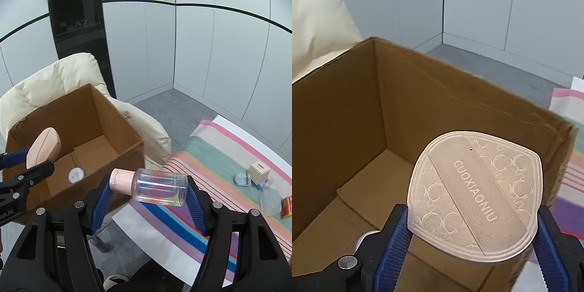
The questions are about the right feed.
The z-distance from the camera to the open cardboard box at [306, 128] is 10.9 inches.
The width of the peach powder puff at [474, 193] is 2.4 inches.
